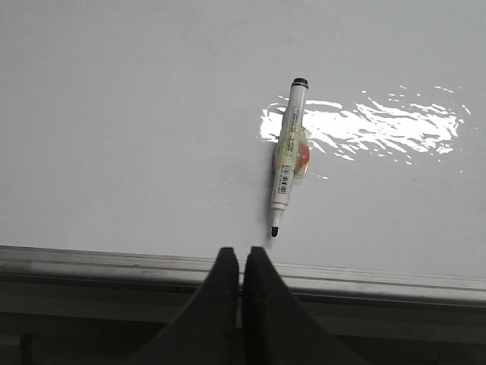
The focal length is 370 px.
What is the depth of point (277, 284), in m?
0.09
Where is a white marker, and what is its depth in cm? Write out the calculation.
Position in the image: (288, 156)
Edge pixels: (275, 236), (297, 78)
Size in pixels = √((297 - 275)² + (236 - 78)²) = 160 px
Actual size ≈ 13.7 cm
Depth = focal length × actual size / size in pixels = 370 × 13.7 / 160 = 31.7 cm
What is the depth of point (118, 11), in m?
0.37
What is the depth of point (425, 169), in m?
0.33
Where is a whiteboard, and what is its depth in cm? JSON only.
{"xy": [114, 114], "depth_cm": 33.1}
